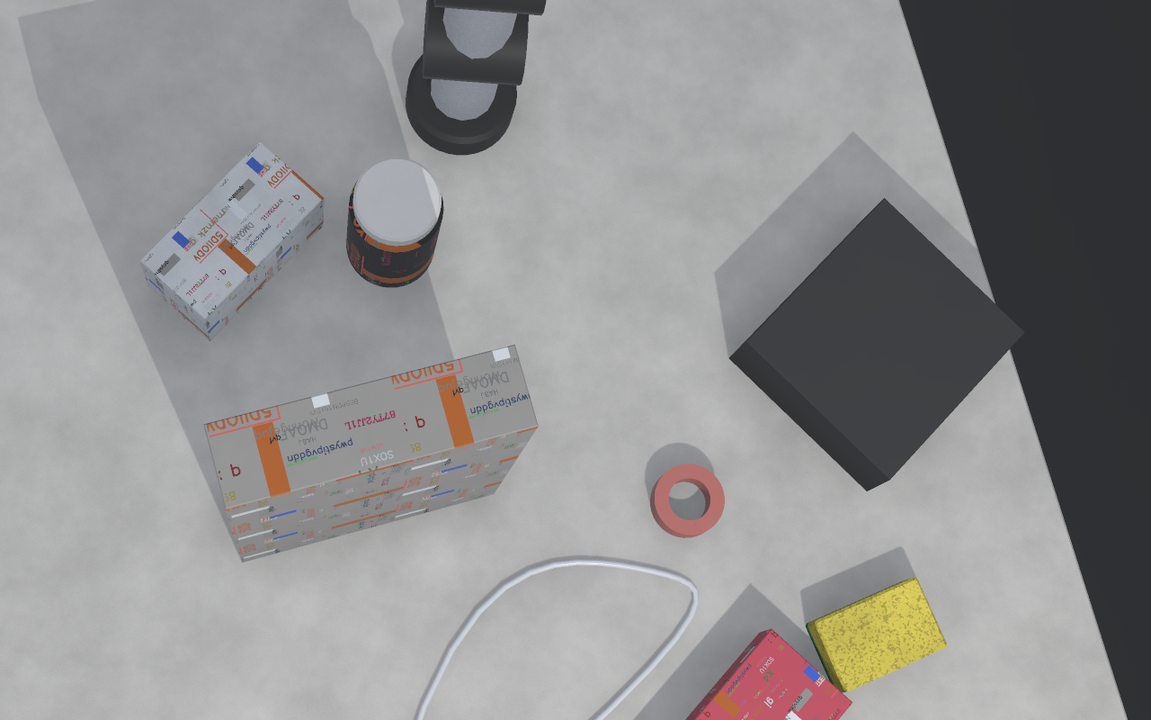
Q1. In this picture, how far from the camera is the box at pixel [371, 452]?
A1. 113 centimetres or so.

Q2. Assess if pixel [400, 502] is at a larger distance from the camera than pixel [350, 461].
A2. Yep

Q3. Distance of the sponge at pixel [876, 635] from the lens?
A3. Close to 142 centimetres.

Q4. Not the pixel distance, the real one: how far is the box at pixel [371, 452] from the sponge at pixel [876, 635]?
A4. They're about 47 centimetres apart.

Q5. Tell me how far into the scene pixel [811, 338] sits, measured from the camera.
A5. 142 centimetres, roughly.

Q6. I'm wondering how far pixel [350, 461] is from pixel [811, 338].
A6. My estimate is 43 centimetres.

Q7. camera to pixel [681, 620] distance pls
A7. Its depth is about 143 centimetres.

